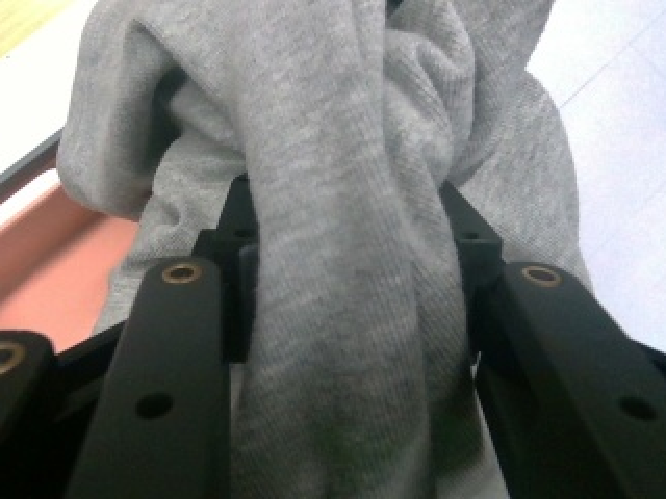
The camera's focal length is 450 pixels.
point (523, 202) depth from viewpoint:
11 centimeters
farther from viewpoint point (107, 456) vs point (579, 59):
Point (579, 59)
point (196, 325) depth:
7 centimeters
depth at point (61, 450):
6 centimeters
